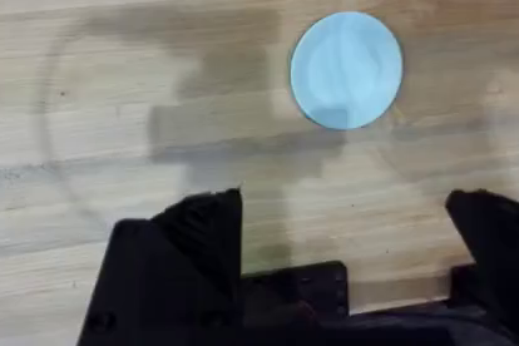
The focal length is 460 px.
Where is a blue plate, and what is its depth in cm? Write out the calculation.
Location: (347, 54)
Edges: (346, 11), (346, 128)
Span in pixels = 128 - 11 = 117 px
Real span ≈ 11.4 cm
Distance from the camera = focal length · real span / span in pixels = 460 · 11.4 / 117 = 44.8 cm
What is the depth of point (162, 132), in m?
0.454
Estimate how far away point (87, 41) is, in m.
0.426
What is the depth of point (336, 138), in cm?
47.9
